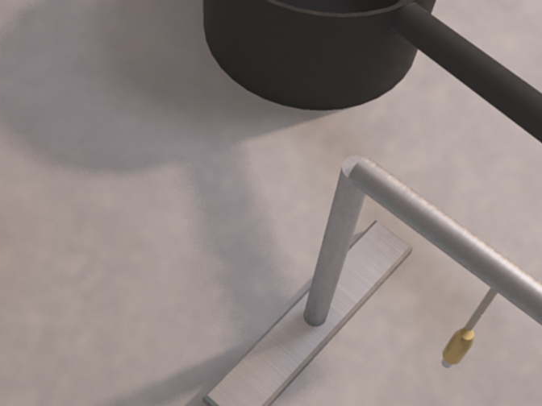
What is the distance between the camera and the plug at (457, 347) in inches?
15 in
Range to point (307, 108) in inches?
23 in
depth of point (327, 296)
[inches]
18 in
